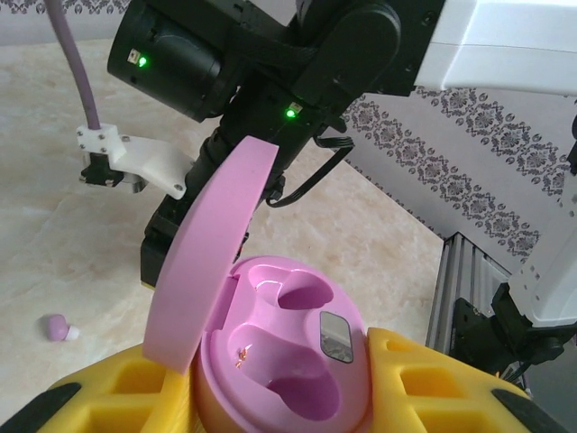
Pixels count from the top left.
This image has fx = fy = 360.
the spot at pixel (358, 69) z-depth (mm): 175
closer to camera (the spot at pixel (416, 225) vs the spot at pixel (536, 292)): spot at pixel (536, 292)
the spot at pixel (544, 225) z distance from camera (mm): 676
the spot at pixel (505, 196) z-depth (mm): 685
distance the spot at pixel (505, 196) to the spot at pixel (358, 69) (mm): 646
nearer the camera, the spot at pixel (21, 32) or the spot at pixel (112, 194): spot at pixel (112, 194)
